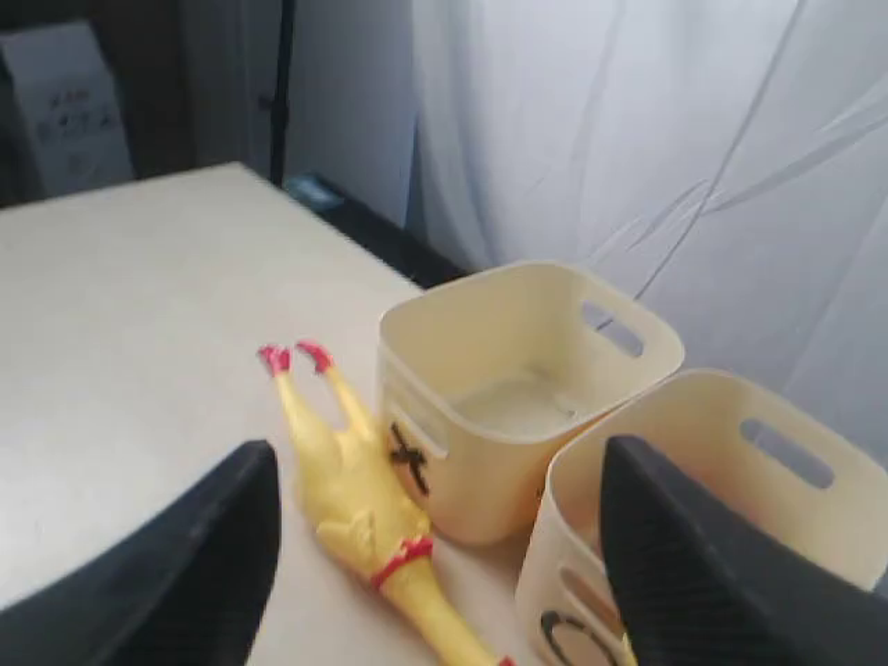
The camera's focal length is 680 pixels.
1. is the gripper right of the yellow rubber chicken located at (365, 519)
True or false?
True
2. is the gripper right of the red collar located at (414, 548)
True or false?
True
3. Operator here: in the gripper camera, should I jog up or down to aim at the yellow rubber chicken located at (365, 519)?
Down
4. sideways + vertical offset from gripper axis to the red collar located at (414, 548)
Left: 0.6 inches / down: 10.0 inches
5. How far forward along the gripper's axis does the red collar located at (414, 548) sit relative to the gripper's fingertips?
~11.3 inches
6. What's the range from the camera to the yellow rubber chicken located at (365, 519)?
~18.8 inches
